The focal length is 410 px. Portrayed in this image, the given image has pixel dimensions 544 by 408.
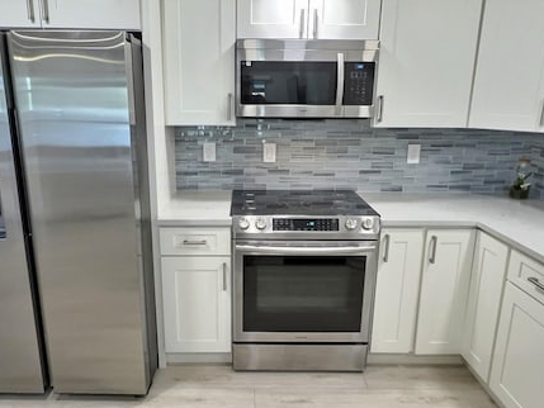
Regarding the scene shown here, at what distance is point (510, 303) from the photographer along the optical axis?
6.64 feet

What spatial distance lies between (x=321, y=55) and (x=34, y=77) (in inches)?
55.5

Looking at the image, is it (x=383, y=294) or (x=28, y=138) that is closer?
(x=28, y=138)

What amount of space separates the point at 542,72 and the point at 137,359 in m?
2.57

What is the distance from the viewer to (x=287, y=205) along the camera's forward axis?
239cm

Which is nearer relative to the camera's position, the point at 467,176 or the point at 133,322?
the point at 133,322

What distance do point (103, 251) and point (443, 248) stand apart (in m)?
1.79

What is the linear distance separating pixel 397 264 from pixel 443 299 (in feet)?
1.13

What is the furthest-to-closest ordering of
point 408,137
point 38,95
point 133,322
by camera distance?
point 408,137
point 133,322
point 38,95

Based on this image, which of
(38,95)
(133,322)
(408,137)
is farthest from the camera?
(408,137)

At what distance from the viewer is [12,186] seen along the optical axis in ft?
5.91

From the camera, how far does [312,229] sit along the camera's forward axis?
7.18ft

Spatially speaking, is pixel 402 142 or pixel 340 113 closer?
pixel 340 113

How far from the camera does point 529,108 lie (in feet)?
7.49

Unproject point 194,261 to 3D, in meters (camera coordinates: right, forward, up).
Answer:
(-0.43, 2.25, -0.32)

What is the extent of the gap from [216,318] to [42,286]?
3.06 feet

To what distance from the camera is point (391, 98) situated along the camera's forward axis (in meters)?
2.43

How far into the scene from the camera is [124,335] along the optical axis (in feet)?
6.72

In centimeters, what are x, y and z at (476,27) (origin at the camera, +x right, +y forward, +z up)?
(113, 235, 99)

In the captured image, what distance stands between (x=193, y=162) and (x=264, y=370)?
1.37 meters

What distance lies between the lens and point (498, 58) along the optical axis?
233 centimetres

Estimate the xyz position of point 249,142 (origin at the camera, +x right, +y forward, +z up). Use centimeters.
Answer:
(-16, 269, 41)

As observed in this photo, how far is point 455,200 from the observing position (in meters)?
2.70
